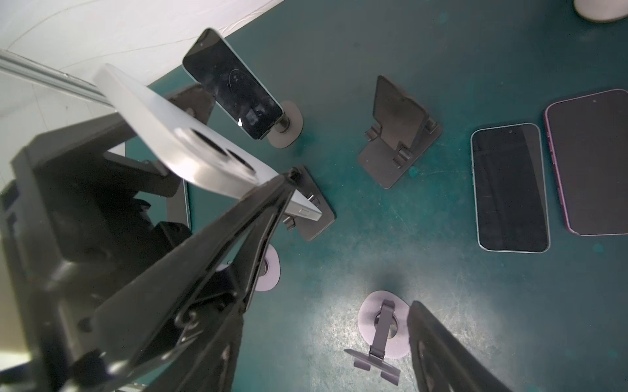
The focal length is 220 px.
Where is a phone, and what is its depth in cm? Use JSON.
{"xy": [507, 155], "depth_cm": 28.0}
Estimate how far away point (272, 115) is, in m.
0.35
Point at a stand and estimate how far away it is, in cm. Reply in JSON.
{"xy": [404, 131], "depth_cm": 25.4}
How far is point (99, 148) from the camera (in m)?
0.10
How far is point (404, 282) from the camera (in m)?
0.32
